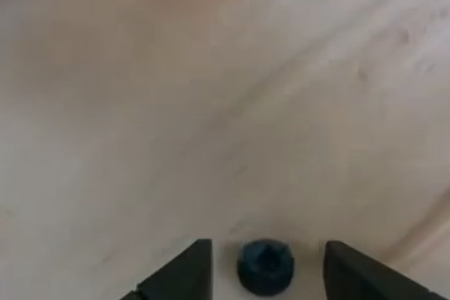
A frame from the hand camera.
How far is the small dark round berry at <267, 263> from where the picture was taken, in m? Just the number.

0.119

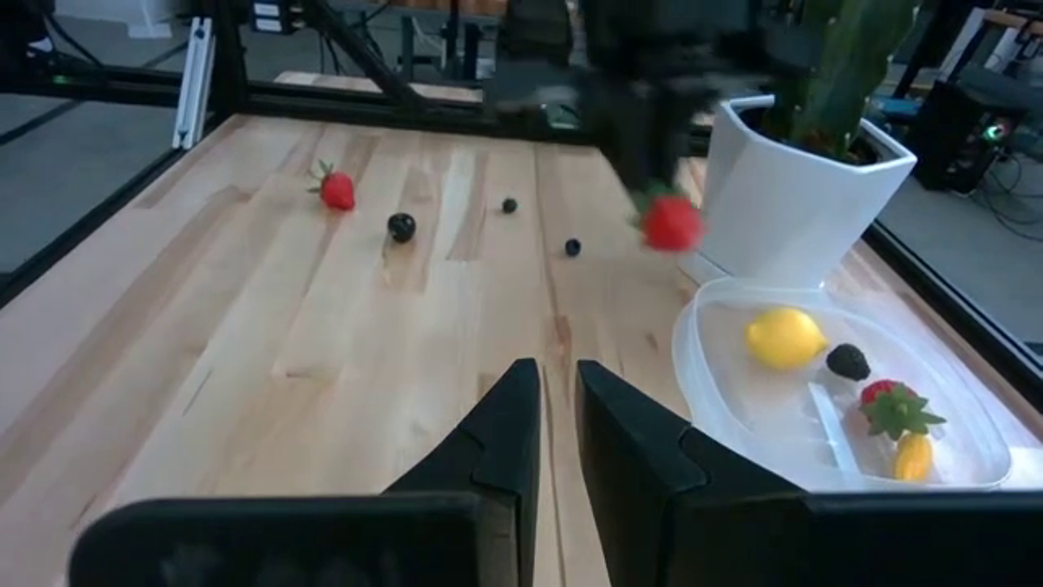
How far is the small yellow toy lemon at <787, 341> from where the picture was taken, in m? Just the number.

0.364

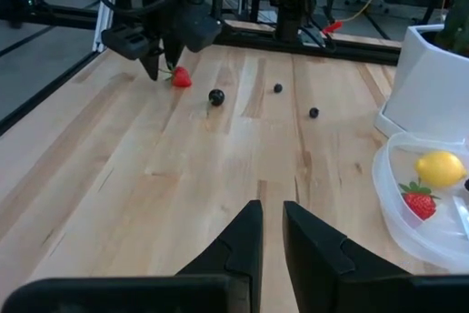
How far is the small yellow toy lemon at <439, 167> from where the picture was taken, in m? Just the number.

0.342

